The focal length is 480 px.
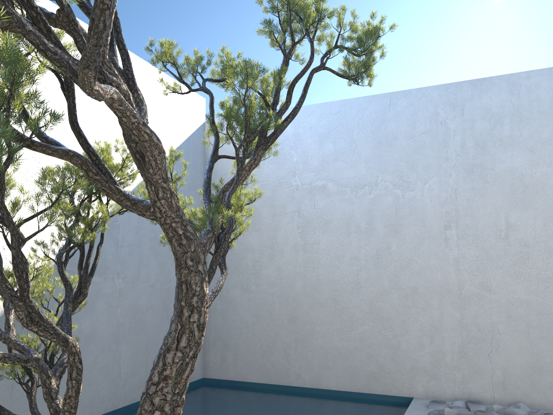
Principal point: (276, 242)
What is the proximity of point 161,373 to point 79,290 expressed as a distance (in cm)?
92

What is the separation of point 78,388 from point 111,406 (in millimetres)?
2193

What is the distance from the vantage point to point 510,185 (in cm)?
397

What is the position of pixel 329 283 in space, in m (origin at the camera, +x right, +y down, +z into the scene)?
(0.51, 0.39, 4.54)

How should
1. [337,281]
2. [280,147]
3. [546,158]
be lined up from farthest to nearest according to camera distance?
[280,147] > [337,281] > [546,158]

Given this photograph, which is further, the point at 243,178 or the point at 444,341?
the point at 444,341

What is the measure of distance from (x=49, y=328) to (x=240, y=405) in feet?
8.98

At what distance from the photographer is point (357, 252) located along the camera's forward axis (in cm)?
445

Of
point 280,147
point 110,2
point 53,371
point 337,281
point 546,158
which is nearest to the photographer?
point 110,2

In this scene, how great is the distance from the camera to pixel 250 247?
489cm

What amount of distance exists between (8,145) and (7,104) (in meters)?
0.16

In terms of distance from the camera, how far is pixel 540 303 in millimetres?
3826

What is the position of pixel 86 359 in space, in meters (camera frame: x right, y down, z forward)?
(-1.42, 0.87, 3.57)

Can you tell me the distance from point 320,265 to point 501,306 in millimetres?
1600

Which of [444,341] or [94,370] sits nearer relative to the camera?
[94,370]

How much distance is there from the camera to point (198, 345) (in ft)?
5.63

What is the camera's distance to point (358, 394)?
14.3 ft

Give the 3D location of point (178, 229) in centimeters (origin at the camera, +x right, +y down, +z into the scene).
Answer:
(-37, -5, 180)

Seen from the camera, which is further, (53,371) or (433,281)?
(433,281)

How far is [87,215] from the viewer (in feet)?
8.35

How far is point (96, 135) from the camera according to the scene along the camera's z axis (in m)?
3.74

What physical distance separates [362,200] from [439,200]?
27.2 inches

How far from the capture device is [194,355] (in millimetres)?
1707
